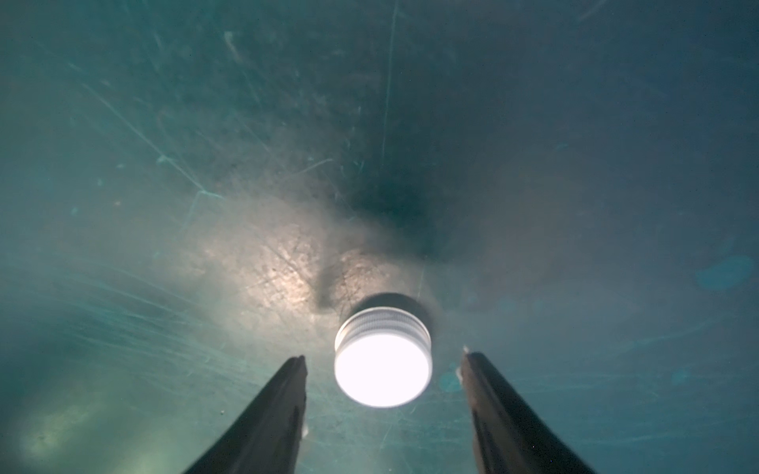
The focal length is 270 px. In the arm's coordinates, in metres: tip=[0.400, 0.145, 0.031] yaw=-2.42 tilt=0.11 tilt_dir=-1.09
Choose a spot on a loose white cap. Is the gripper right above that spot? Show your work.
Loose white cap: pixel (383, 369)
Where the gripper would land: (393, 357)
Offset right in the image ≈ -0.003 m
Offset up in the image ≈ -0.005 m
Image right, in the arm's axes = (cos(yaw), sin(yaw)) = (cos(-2.42), sin(-2.42)) = (-0.751, -0.661)
Image up, in the arm's axes = (-sin(yaw), cos(yaw)) = (0.661, -0.751)
Move = offset right * image right + offset up * image up = -0.003 * (-0.751, -0.661) + (-0.005) * (0.661, -0.751) = (-0.001, 0.006) m
Target = tip + move = (0.400, 0.145) + (-0.001, 0.006) = (0.399, 0.151) m
Length of the move = sqrt((-0.001)^2 + 0.006^2) = 0.006 m
Lined up (within 0.02 m)? 0.006 < 0.02, so yes
